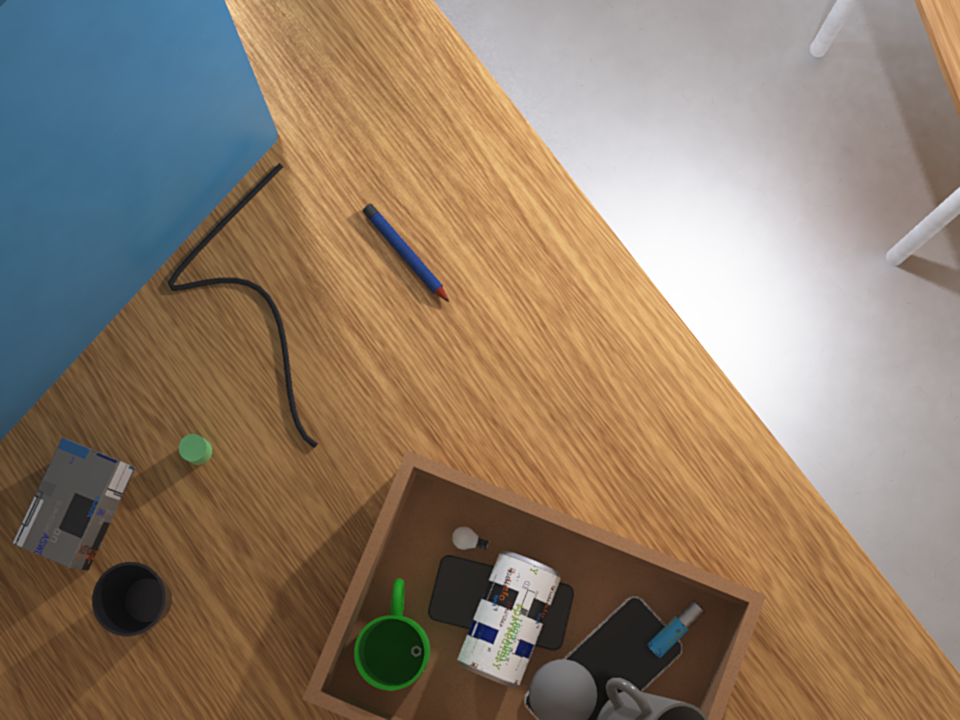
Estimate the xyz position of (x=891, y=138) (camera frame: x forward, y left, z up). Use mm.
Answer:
(2255, -689, 371)

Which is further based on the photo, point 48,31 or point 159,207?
point 159,207

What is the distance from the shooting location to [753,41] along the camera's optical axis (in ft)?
7.504

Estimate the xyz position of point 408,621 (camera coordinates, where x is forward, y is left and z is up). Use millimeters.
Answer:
(1298, 69, -252)

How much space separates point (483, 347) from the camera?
1437 millimetres

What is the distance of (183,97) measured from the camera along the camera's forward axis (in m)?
1.217

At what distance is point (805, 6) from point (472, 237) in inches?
43.91

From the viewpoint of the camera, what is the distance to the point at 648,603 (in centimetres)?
138.3

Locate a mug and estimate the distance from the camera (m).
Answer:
(392,647), 1.370 m

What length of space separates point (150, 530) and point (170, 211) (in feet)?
1.083

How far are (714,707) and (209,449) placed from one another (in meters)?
0.570

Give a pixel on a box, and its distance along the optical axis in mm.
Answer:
(74, 505), 1334 mm

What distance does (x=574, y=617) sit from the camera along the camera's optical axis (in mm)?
1380

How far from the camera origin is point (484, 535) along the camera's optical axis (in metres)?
1.396

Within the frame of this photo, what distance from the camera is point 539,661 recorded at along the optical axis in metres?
1.371

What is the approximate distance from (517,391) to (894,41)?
1.229 m

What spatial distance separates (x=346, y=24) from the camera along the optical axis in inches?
59.33

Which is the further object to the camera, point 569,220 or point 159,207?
point 569,220
